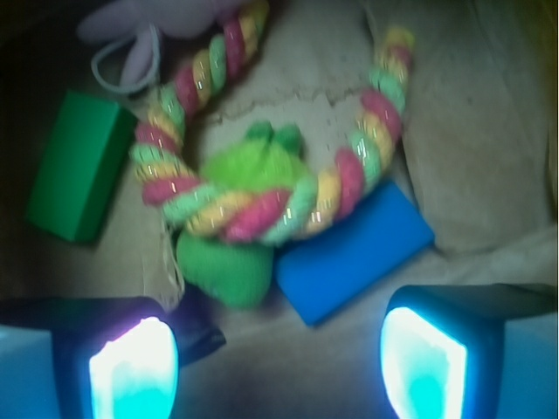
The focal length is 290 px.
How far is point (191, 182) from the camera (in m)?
0.099
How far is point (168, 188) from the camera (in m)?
0.099
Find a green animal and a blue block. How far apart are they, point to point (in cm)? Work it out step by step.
Green animal: pixel (253, 168), depth ≈ 10.6 cm
Blue block: pixel (354, 253), depth ≈ 11.2 cm
Difference in the image plane ≈ 5.1 cm
Depth difference = 11.2 - 10.6 = 0.6 cm
Straight-line distance = √(difference in the image plane² + depth difference²) = √(5.1² + 0.6²) = 5.1 cm
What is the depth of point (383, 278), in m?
0.120
